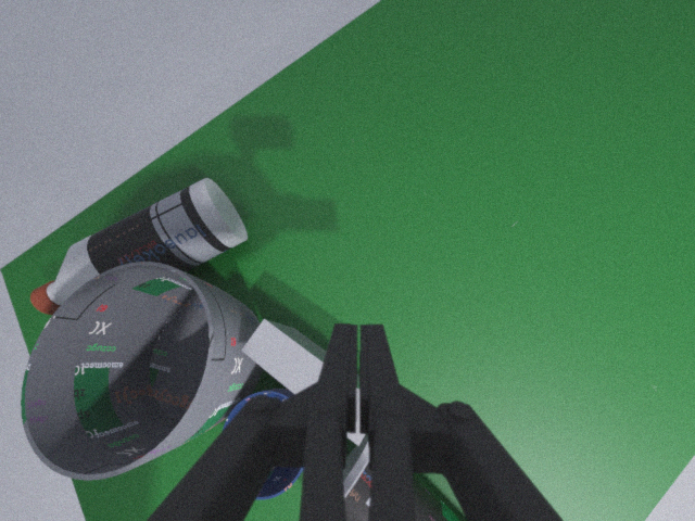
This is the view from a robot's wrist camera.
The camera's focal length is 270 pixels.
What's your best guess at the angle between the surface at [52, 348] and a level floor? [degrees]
90 deg

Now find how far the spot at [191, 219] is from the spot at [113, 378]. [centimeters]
14 cm

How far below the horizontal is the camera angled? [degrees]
70 deg

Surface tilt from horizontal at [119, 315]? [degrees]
87 deg

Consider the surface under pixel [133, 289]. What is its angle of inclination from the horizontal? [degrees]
88 deg

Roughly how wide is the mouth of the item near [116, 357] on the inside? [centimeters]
12 cm

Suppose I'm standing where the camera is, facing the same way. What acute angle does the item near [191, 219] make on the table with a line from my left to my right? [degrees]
28 deg

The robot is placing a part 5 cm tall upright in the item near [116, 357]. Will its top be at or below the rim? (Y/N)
Y

